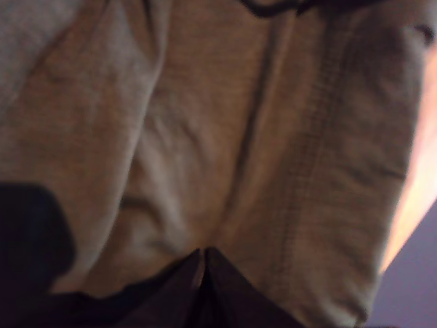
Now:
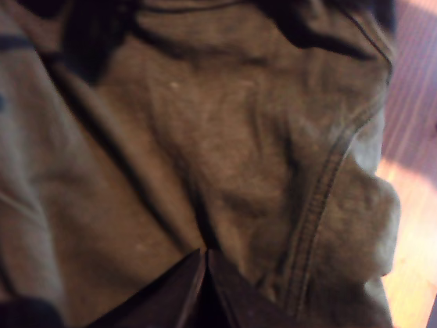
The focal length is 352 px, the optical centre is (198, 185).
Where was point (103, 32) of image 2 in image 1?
out of view
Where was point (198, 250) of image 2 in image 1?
on the gripper
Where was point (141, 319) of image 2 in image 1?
on the gripper
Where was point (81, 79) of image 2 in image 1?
out of view
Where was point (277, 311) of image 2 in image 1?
on the gripper
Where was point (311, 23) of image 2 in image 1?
out of view
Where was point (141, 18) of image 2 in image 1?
out of view
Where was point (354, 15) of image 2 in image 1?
out of view
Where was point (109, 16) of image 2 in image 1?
out of view
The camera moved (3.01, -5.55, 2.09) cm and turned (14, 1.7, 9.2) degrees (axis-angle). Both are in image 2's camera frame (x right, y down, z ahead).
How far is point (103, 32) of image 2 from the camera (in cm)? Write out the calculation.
In image 1: out of view, so can't triangulate
Depth by eye ≈ 13.1 cm
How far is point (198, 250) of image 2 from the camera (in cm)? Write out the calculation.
In image 1: it moves with the camera, so can't triangulate
Depth by eye ≈ 12.9 cm
